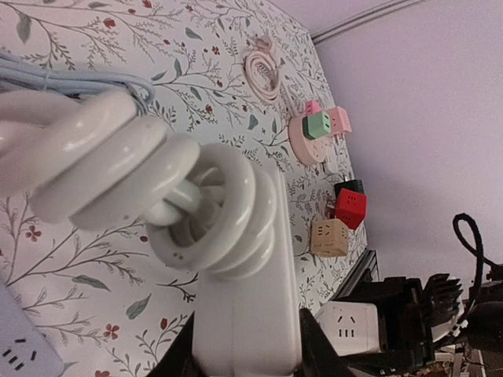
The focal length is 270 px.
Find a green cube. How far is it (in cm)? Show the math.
Position in the image: (317, 123)
Edge pixels: (302, 130), (330, 121)
Apparent span = √((330 - 302)² + (130 - 121)²) = 29 px
Actual span ≈ 5.2 cm
Depth = focal length × actual span / apparent span = 270 × 5.2 / 29 = 48.4 cm
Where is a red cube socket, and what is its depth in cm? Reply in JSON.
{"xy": [351, 203], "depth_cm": 51.3}
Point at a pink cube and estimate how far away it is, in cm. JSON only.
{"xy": [341, 126], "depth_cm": 58.0}
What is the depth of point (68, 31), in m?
0.19
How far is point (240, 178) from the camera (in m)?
0.07
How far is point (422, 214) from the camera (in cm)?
67.8
